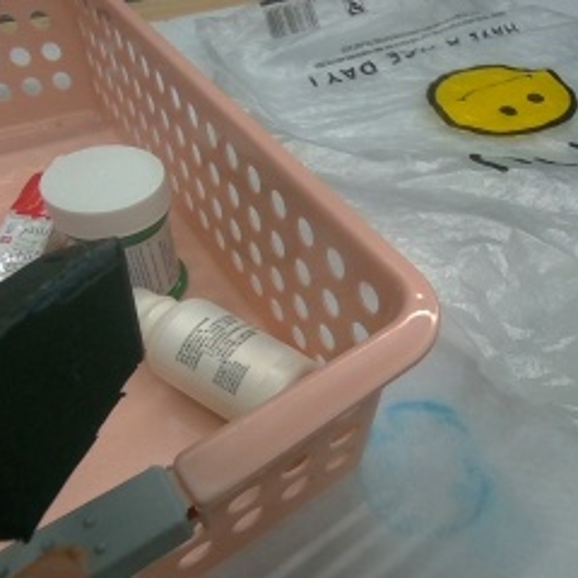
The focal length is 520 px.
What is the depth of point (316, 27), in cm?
37.3
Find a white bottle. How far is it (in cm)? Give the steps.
Location: (225, 362)
Edges: (187, 394), (232, 314)
Span in the image = √((232 - 187)² + (394 - 314)²) = 92 px
Actual span ≈ 2.9 cm
Distance = focal length × actual span / span in the image = 520 × 2.9 / 92 = 16.4 cm
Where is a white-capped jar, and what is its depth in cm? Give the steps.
Location: (104, 186)
Edges: (65, 235), (166, 214)
Span in the image = √((166 - 65)² + (235 - 214)²) = 103 px
Actual span ≈ 3.3 cm
Distance = focal length × actual span / span in the image = 520 × 3.3 / 103 = 16.7 cm
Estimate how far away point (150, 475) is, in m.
0.09
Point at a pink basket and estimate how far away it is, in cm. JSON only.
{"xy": [39, 78], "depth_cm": 27.8}
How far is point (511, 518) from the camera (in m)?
0.17
